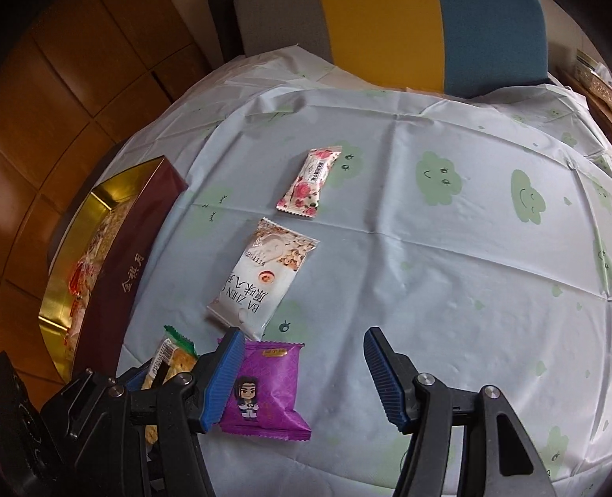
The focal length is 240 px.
- Give the depth of the pink floral snack bar located at (309, 180) relative to the camera. (in inches)
- 7.8 inches.
- Give the depth of the spot at (129, 172) relative to the camera. (in inches)
- 10.6 inches.
- Give the depth of the white snack bag located at (262, 275) relative to the camera. (in inches)
- 6.4 inches.
- Give the depth of the purple snack pack located at (266, 396) relative to the camera. (in inches)
- 4.2 inches.
- Give the depth of the spot at (396, 158) relative to the camera. (in inches)
- 8.1 inches.
- Give the depth of the spot at (164, 152) relative to the camera. (in inches)
- 14.1 inches.
- Which one's further back, the spot at (145, 201) or the spot at (234, 339)?
- The spot at (145, 201).
- For the spot at (352, 360) and the spot at (358, 126), whose distance to the camera is larger?
- The spot at (358, 126).
